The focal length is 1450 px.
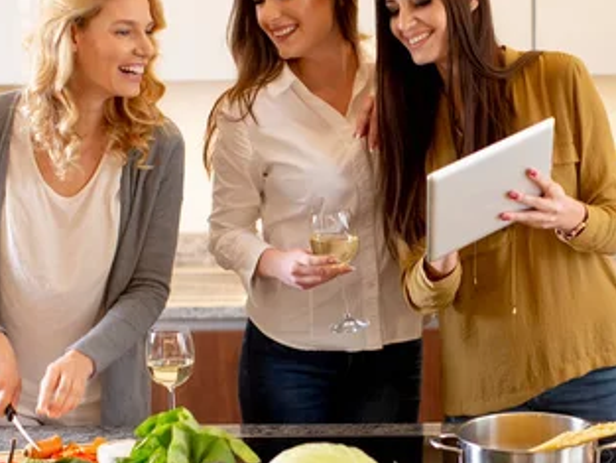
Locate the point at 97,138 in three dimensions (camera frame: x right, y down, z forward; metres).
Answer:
(-0.39, -0.17, 2.77)

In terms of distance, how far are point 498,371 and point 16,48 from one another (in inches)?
77.4

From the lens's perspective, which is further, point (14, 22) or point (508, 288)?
point (14, 22)

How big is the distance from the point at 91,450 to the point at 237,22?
100 centimetres

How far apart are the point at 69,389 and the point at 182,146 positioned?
577 millimetres

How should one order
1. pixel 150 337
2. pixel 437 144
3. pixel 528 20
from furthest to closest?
pixel 528 20
pixel 437 144
pixel 150 337

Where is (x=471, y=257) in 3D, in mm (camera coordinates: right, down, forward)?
(296, 46, 2630)

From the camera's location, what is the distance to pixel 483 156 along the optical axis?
86.7 inches

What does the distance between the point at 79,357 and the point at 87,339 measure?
8cm

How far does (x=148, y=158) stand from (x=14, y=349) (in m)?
0.43

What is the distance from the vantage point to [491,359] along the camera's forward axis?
2608mm

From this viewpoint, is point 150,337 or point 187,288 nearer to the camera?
point 150,337

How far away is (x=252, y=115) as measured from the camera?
2867 millimetres

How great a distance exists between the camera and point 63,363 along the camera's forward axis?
2455 millimetres

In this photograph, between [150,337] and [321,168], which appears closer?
[150,337]

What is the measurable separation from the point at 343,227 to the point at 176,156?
41 centimetres

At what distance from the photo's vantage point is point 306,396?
284 cm

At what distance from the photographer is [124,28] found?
270 cm

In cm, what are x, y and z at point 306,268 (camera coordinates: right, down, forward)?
(0, 7, 258)

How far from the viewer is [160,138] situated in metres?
2.76

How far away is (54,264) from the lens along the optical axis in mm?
2703

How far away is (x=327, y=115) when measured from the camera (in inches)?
112

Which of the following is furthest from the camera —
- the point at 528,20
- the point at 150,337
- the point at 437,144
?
the point at 528,20
